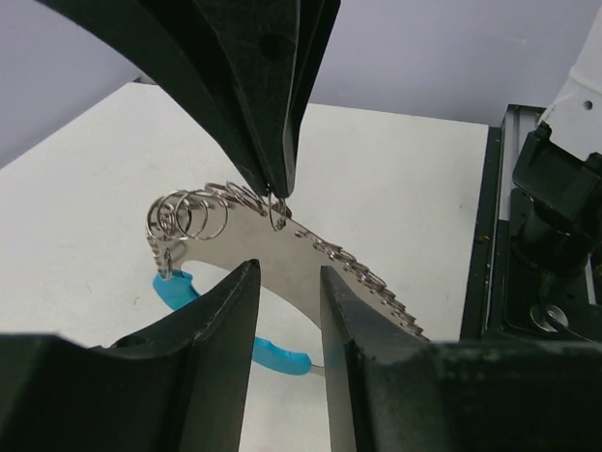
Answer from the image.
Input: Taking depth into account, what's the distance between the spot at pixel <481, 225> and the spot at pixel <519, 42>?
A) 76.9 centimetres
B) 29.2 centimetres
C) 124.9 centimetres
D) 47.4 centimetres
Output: B
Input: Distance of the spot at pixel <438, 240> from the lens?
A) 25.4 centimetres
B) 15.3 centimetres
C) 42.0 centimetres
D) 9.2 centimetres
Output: C
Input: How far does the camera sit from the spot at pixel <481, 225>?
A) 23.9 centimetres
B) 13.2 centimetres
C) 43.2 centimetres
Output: C
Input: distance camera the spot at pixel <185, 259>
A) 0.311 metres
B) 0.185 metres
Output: B
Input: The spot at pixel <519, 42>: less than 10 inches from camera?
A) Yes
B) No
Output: B
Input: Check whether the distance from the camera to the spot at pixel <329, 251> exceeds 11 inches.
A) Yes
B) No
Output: B
